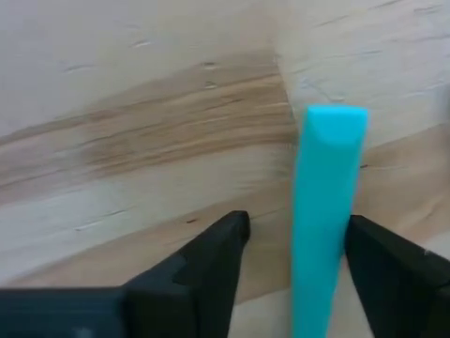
TCP aim correction toward the teal handle @ column 323, row 207 ... right by 0.9 centimetres, up by 1.0 centimetres
